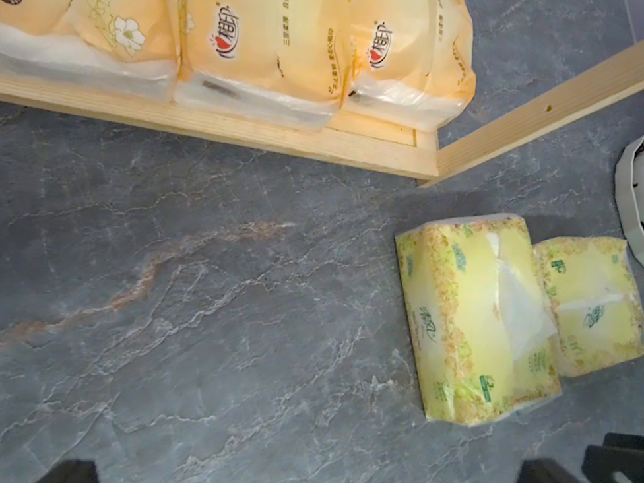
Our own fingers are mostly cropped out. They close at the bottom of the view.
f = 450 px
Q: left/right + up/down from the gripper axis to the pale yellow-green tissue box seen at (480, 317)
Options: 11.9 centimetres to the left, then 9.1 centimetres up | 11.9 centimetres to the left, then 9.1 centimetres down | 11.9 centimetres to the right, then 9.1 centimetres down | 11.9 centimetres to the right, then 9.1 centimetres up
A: 11.9 centimetres to the right, then 9.1 centimetres down
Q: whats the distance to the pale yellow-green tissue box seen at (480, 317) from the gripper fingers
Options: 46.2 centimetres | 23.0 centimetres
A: 23.0 centimetres
